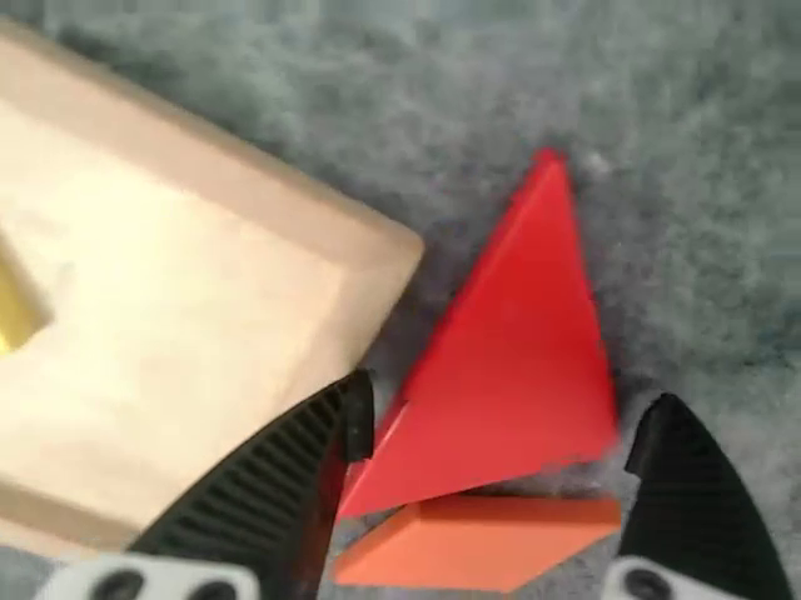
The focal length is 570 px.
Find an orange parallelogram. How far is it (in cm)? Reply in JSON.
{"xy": [482, 550], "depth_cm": 14.1}
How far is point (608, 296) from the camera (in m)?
0.116
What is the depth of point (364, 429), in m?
0.112
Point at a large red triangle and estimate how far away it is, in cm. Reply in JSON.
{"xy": [520, 351], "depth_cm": 11.4}
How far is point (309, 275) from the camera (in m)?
0.113
